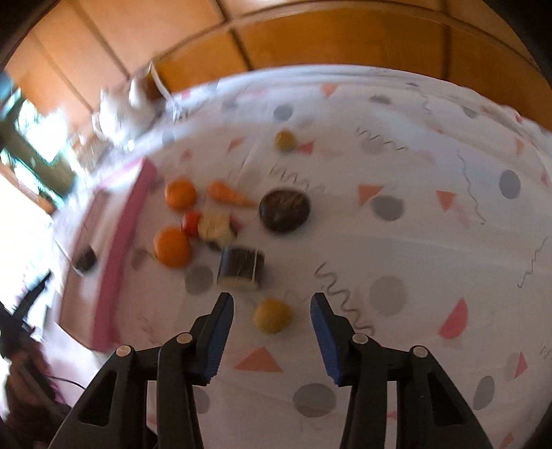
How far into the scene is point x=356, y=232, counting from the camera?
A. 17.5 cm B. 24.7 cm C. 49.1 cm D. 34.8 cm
A. 17.5 cm
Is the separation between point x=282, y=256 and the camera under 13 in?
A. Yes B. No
A. Yes
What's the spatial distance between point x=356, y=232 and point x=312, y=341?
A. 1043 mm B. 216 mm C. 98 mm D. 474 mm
C. 98 mm
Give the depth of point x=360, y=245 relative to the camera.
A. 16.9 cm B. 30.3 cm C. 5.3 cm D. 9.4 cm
A. 16.9 cm
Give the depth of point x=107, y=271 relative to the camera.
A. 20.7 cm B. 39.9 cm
A. 20.7 cm
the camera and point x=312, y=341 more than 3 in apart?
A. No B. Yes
B. Yes
